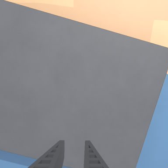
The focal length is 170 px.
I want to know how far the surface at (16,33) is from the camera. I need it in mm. Looks like 198 millimetres.
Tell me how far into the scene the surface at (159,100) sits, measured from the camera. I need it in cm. The depth is 23.1 centimetres.
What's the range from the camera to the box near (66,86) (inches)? Its depth is about 8.0 inches.
